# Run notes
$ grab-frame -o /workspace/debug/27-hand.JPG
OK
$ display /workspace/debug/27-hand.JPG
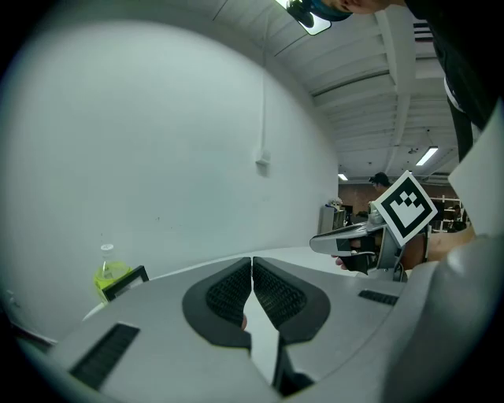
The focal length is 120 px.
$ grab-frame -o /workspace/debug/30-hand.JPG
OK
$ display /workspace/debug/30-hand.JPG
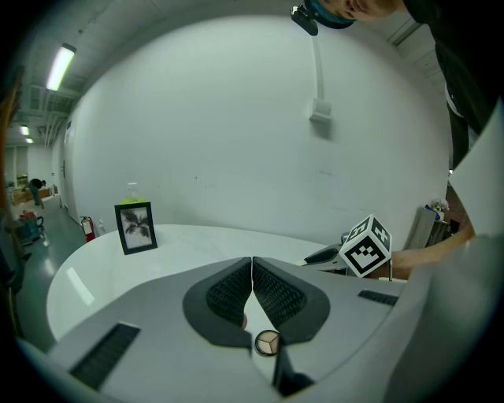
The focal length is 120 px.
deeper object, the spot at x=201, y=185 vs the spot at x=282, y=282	The spot at x=201, y=185
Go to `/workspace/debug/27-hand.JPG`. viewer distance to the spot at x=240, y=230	668 mm
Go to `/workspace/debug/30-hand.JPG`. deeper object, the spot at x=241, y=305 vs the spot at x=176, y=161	The spot at x=176, y=161
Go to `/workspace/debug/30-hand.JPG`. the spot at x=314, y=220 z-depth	530 mm
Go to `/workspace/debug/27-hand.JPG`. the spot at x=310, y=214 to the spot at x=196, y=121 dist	1278 mm
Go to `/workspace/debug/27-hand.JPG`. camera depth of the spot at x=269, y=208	808 mm
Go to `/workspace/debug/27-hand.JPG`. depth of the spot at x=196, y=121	489 mm
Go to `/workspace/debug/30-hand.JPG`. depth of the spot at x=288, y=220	543 mm
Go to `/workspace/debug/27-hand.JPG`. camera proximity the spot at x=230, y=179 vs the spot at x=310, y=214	The spot at x=230, y=179
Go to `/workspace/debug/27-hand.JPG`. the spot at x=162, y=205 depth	431 mm
